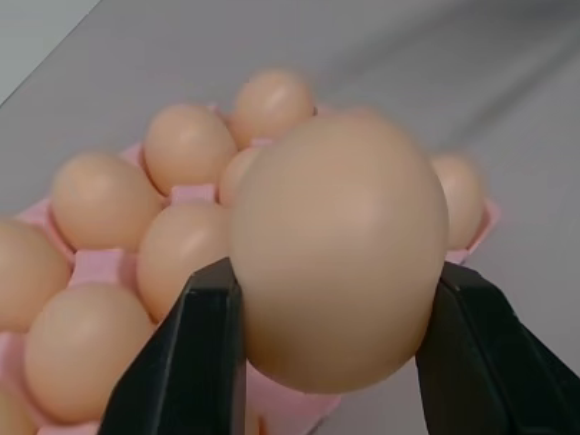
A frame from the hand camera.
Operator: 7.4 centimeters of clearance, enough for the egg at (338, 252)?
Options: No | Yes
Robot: Yes
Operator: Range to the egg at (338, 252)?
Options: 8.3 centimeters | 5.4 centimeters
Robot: 8.3 centimeters
